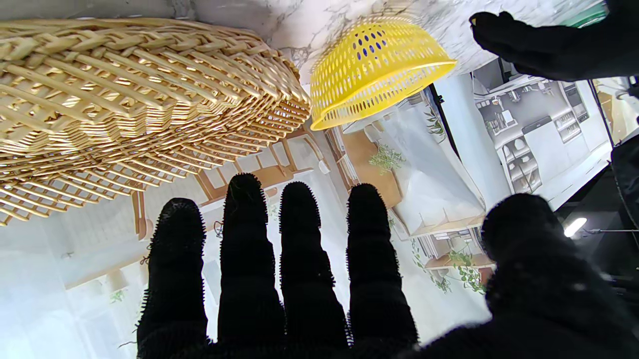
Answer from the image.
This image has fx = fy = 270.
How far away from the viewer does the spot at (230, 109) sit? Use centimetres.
32.7 cm.

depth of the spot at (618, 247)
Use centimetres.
It's roughly 340.5 cm from the lens.

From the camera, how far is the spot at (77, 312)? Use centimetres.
Somewhere near 50.0 cm.

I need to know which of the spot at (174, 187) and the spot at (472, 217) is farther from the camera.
It's the spot at (472, 217).

